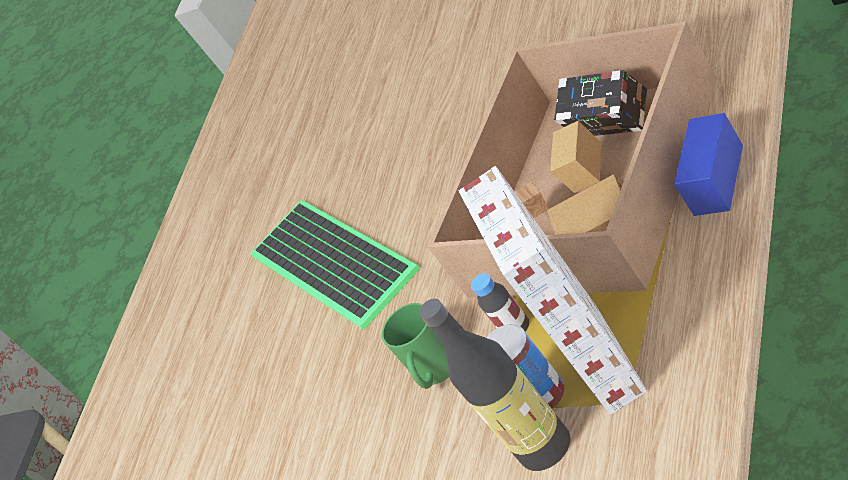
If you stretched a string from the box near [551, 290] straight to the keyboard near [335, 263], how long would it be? 2 feet.
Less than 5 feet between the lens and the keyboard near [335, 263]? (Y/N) N.
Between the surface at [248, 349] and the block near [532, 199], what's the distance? 2 feet.
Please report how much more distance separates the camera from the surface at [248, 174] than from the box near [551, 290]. 3 feet.
